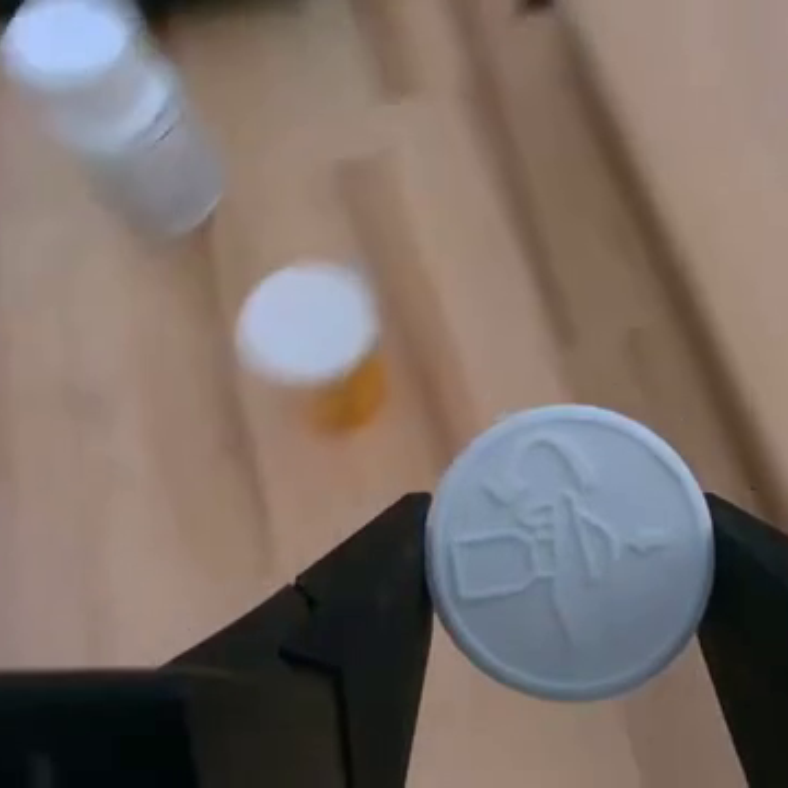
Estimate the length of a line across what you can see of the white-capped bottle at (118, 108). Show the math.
Actual size ≈ 5.1 cm
Opposite edges: (70, 148), (171, 67)
Size in pixels = √((171 − 70)² + (148 − 67)²) = 129 px
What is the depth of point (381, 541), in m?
0.086
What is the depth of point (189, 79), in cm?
36.5
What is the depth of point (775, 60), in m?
0.323
